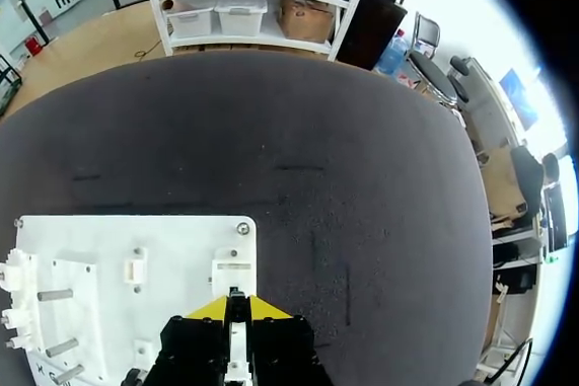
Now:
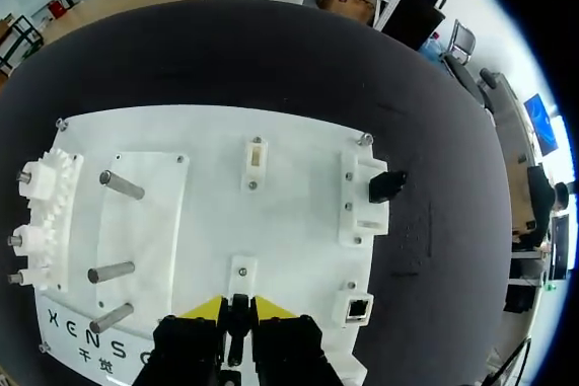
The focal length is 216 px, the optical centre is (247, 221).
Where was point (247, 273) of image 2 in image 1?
[145, 351]
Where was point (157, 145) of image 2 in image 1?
[77, 252]
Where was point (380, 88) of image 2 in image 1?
[286, 144]
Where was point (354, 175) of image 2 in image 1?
[214, 280]
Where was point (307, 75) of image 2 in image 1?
[195, 156]
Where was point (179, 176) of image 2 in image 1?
[91, 281]
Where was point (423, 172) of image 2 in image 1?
[338, 236]
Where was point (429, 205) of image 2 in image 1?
[346, 272]
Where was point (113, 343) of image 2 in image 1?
out of view
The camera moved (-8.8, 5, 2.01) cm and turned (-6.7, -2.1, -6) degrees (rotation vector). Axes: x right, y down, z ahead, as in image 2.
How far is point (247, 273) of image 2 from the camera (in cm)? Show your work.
Same point in image 1: (145, 351)
Lens distortion: too large to triangulate
Depth ~ 13.3 cm
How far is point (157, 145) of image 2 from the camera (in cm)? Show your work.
Same point in image 1: (77, 252)
Lens distortion: too large to triangulate
Depth ~ 14.0 cm
